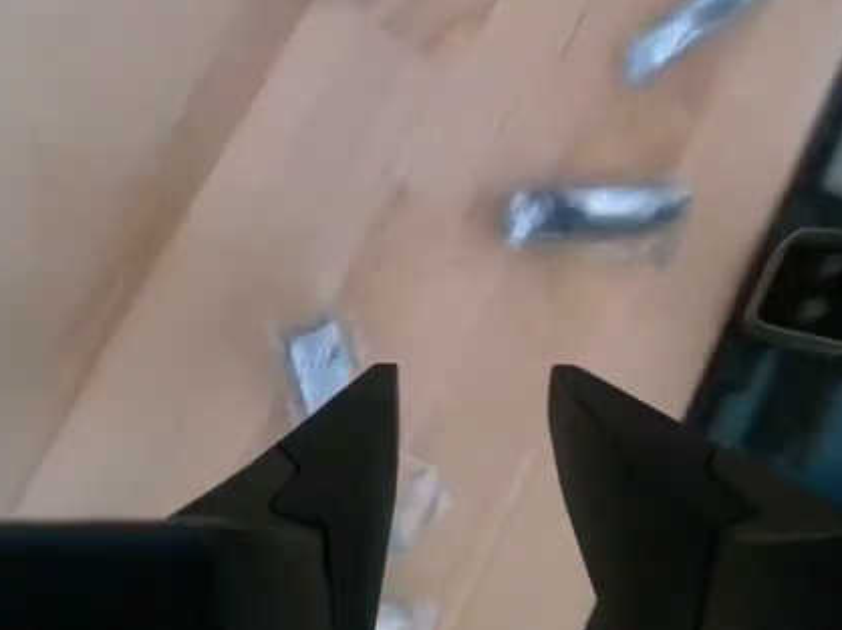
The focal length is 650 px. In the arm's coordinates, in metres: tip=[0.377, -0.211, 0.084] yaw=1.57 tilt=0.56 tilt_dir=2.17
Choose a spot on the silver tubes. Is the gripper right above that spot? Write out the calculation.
Silver tubes: pixel (595, 214)
Going straight down, the gripper lands at: (314, 342)
Gap right in the picture ≈ 0.091 m
Gap up in the picture ≈ 0.038 m
Picture right, in the arm's axes = (cos(yaw), sin(yaw)) = (cos(1.57), sin(1.57)) = (0.001, 1.000)
Picture up, in the arm's axes = (-sin(yaw), cos(yaw)) = (-1.000, 0.001)
Move = gap right × picture right + gap up × picture up = 0.091 × (0.001, 1.000) + 0.038 × (-1.000, 0.001) = (-0.038, 0.091) m
Target = tip + move = (0.377, -0.211) + (-0.038, 0.091) = (0.339, -0.120) m
Length of the move = √((-0.038)² + 0.091²) = 0.099 m
Lined up (within 0.02 m)? 0.099 ≥ 0.02, so no
